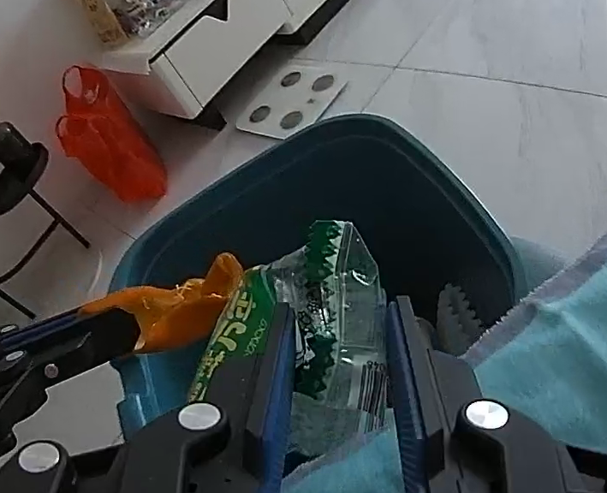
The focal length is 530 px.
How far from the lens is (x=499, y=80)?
1202mm

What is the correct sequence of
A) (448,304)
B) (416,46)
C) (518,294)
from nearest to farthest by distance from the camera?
(518,294), (448,304), (416,46)

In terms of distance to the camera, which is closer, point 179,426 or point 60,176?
point 179,426

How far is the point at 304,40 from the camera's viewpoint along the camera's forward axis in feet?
5.452

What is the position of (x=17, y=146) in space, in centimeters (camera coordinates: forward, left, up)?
(120.8, 74.7, 23.9)

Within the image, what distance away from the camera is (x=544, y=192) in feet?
3.176

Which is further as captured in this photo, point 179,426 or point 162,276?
point 162,276

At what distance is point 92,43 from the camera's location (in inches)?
58.43

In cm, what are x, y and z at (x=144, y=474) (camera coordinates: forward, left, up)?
(6.8, 2.3, -3.3)

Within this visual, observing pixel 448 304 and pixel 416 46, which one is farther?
pixel 416 46

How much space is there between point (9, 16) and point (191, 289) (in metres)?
1.506

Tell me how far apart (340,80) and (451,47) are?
33.6 centimetres

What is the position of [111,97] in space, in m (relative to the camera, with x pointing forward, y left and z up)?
(1.395, 0.554, 0.414)

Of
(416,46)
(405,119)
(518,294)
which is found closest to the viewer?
(518,294)

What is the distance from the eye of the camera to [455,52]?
1337 millimetres

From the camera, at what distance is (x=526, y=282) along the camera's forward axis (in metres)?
0.194

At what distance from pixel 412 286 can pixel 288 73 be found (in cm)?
138.9

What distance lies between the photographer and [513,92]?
1.156m

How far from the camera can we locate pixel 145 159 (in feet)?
4.802

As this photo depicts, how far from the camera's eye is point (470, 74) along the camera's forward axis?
125.7 centimetres

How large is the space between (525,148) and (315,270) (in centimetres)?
105.4

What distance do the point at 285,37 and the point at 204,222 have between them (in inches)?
60.97
